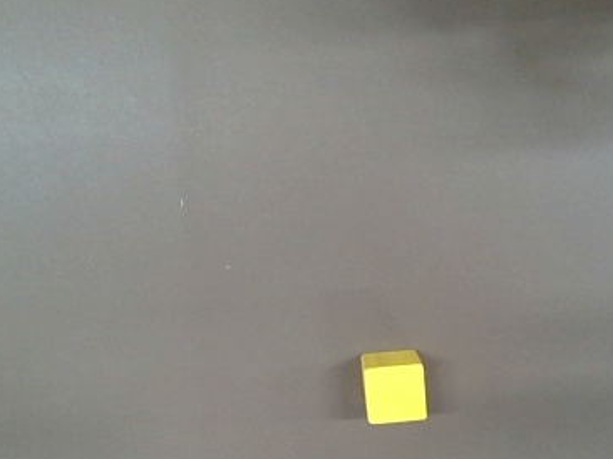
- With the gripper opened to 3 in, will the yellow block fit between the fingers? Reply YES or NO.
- YES
